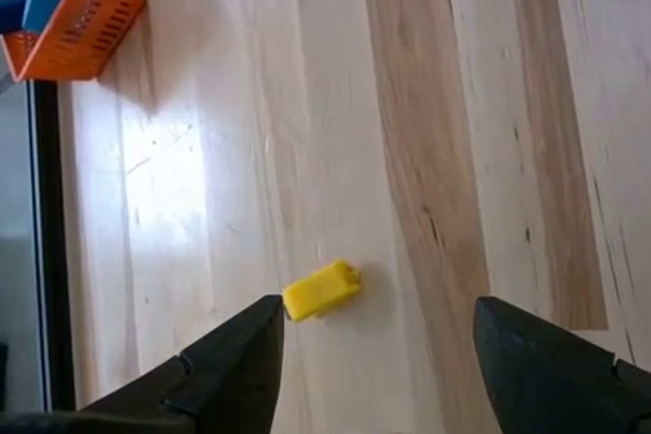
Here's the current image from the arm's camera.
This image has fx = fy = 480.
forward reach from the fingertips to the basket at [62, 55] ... 27.8 cm
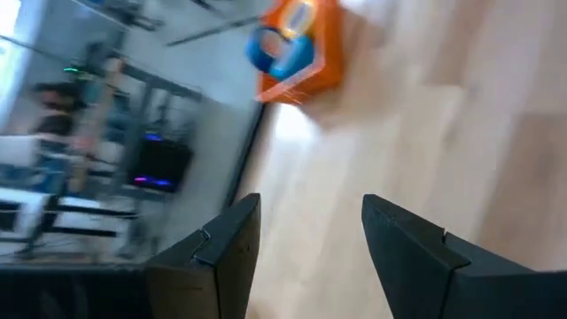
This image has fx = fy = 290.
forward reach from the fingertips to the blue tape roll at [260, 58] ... 30.3 cm
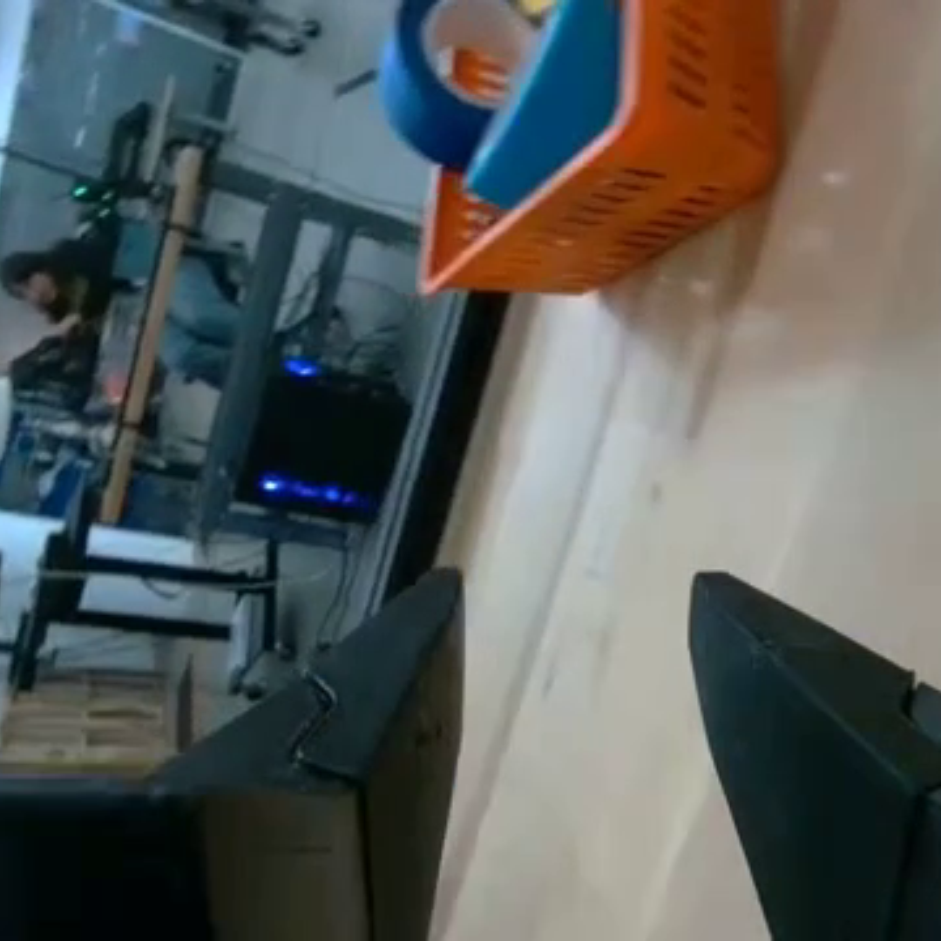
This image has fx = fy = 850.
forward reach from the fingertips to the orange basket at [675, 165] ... 12.4 cm
